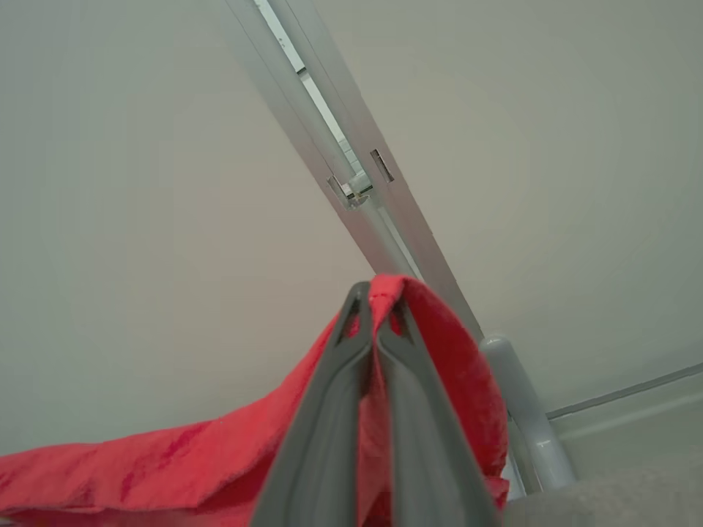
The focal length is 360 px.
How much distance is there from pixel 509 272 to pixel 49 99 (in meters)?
0.495

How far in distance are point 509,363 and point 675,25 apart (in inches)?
14.05

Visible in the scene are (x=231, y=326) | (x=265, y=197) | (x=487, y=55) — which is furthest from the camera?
(x=231, y=326)

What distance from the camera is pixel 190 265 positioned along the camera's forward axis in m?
0.408

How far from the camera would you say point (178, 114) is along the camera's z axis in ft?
1.120

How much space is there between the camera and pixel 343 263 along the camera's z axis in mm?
389

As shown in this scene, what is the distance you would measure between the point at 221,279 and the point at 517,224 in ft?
1.059

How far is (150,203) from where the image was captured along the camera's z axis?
382 millimetres

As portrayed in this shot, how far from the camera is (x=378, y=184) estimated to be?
352 mm

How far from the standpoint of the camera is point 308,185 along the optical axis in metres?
0.358

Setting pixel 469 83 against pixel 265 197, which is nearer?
pixel 469 83

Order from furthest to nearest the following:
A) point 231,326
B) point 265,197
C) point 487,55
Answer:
point 231,326 > point 265,197 > point 487,55

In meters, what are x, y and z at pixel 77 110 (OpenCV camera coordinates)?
(-0.268, -0.150, 0.349)

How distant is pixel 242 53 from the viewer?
31.4cm

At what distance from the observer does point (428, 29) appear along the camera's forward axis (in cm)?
29.4

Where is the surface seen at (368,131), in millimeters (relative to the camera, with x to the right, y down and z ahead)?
(16, -122, 333)

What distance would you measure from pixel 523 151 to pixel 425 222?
0.110m

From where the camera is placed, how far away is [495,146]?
327mm

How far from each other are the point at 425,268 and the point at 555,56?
0.727ft

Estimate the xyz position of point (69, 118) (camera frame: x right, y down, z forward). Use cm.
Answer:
(-27.9, -14.3, 35.3)

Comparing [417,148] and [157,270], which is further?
[157,270]

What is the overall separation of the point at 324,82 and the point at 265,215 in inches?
5.52

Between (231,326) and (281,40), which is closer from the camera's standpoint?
(281,40)
